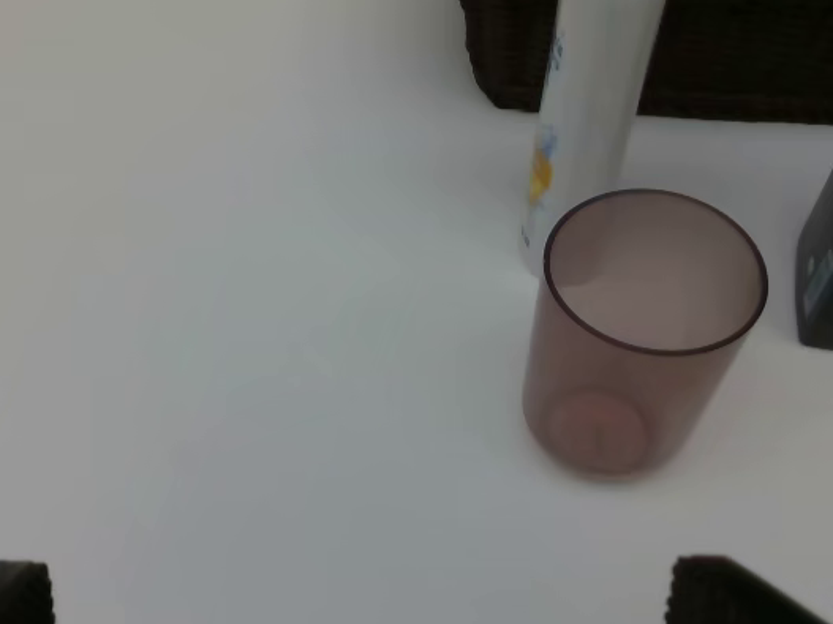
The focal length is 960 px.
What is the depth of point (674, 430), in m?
0.351
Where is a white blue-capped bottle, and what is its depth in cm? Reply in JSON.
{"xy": [596, 97], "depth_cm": 37.9}
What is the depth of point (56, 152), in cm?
51.0
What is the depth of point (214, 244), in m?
0.465
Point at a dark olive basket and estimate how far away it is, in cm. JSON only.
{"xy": [707, 49], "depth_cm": 46.1}
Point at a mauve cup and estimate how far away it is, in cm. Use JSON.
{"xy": [644, 334], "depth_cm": 37.7}
